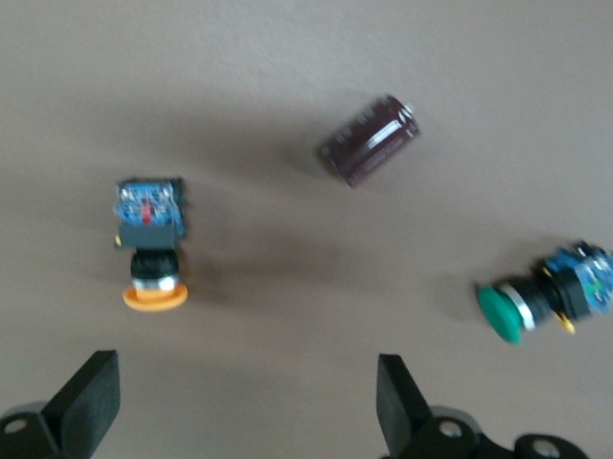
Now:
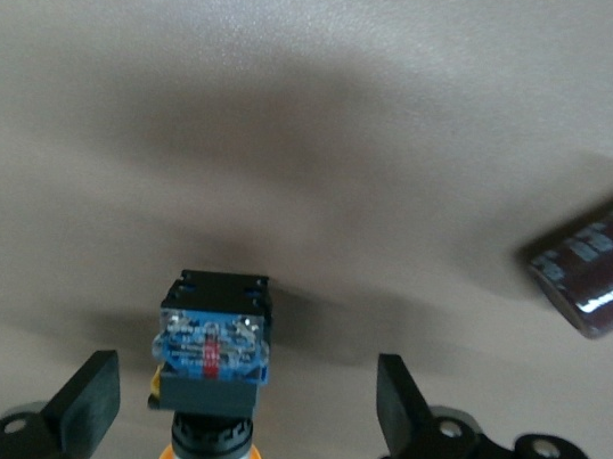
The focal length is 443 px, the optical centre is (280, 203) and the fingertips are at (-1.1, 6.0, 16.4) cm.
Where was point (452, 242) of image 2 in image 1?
[285, 149]
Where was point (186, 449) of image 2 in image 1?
[137, 272]
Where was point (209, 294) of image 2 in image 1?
[143, 178]
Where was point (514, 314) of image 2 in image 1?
[322, 186]
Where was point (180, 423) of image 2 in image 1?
[134, 260]
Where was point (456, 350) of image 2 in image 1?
[296, 213]
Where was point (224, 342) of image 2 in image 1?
[152, 203]
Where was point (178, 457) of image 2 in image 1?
[134, 278]
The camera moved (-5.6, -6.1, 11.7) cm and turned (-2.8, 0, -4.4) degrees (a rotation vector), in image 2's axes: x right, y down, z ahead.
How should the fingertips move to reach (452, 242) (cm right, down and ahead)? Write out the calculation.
Match in image 1: (285, 149)
Lens distortion: small
With the camera's turn undone = (285, 149) rotated by (2.8, 0, 4.4) degrees = (290, 127)
Parallax in x = 290 - 452 = -162 px
Pixels from centre = 290 - 280 = 10 px
Depth = (focal length * move right - pixels from centre * move ahead) / parallax = (443 * (-5.6) - 10 * 11.7) / (-162) = (-2480.8 - 117) / (-162) = -2597.8 / (-162) = 16.0 cm
Right of the camera = (x - centre x) * depth / focal length = (452 - 280) * 16.0 / 443 = 6.2 cm
Down from the camera = (y - centre y) * depth / focal length = (242 - 203) * 16.0 / 443 = 1.4 cm
Offset = (right, down, depth) - fingertips = (6.2, 1.4, 16.0) - (-1.1, 6.0, 16.4) = (7.3, -4.6, -0.4) cm
Would the fingertips close on that exact spot? no
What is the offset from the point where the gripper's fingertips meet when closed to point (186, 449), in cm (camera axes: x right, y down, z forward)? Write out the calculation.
Match in image 1: (137, 272)
Lens distortion: small
With the camera's turn undone = (137, 272) rotated by (2.8, 0, 4.4) degrees = (134, 239)
Parallax in y = 239 - 449 = -210 px
Pixels from centre = 239 - 203 = 36 px
Depth = (focal length * move down - pixels from centre * move ahead) / parallax = (443 * (-6.1) - 36 * 11.7) / (-210) = (-2702.3 - 421.2) / (-210) = -3123.5 / (-210) = 14.9 cm
Right of the camera = (x - centre x) * depth / focal length = (186 - 280) * 14.9 / 443 = -3.2 cm
Down from the camera = (y - centre y) * depth / focal length = (449 - 203) * 14.9 / 443 = 8.3 cm
Offset = (right, down, depth) - fingertips = (-3.2, 8.3, 14.9) - (-1.1, 6.0, 16.4) = (-2.1, 2.3, -1.5) cm
Would the fingertips close on that exact spot? no
